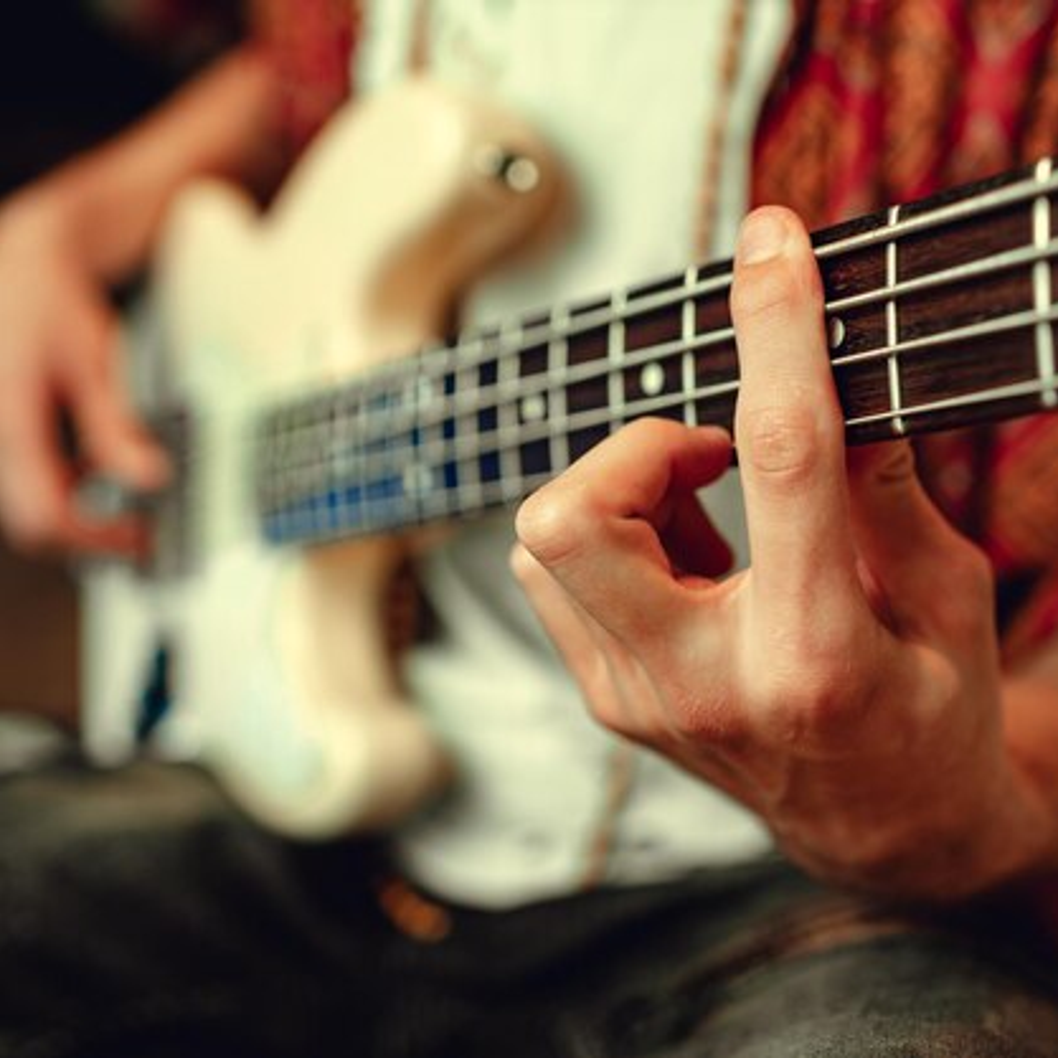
**Camera distance of the white guitar body?**
About 82.2 centimeters

**Tell me which of point [767, 688] and point [361, 333] is more distant from the lens.**
Point [361, 333]

**Guess how far point [272, 605] is from the lens.**
About 78.5 centimeters

**What's the distance from my viewpoint to point [775, 572]?**
About 47.5 centimeters

**The white guitar body near [257, 351] from point [767, 688], distance?**
About 42.3 centimeters

